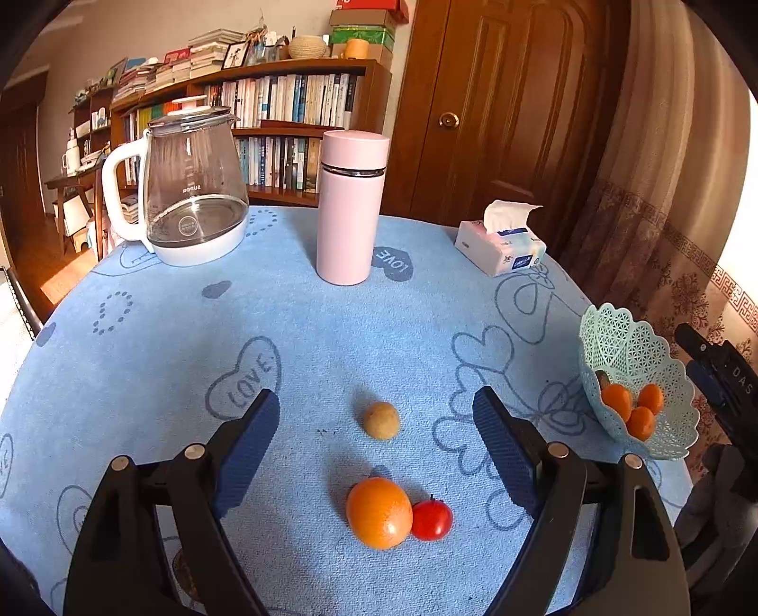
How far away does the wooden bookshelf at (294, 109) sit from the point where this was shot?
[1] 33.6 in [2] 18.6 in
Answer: [1] 33.6 in
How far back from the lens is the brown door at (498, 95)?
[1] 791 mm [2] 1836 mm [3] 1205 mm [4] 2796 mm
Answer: [1] 791 mm
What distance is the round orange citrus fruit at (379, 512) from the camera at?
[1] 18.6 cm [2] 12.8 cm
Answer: [2] 12.8 cm
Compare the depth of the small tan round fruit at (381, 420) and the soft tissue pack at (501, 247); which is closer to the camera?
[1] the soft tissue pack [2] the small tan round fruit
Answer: [2] the small tan round fruit
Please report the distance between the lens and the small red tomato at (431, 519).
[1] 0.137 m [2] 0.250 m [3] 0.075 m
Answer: [1] 0.137 m
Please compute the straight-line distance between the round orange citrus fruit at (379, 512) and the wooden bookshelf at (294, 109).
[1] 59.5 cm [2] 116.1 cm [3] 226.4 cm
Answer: [2] 116.1 cm
